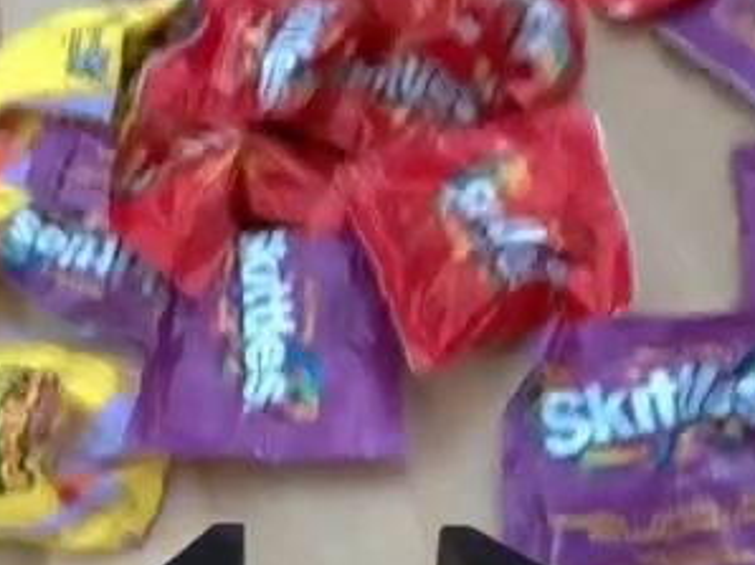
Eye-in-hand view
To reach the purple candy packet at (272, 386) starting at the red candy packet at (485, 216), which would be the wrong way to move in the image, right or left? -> Right
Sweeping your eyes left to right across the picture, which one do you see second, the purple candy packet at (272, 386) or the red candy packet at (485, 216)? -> The red candy packet
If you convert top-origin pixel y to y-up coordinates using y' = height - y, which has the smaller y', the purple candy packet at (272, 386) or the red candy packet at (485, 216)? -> The purple candy packet
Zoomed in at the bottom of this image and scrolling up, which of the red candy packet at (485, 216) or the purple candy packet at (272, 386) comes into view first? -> The purple candy packet
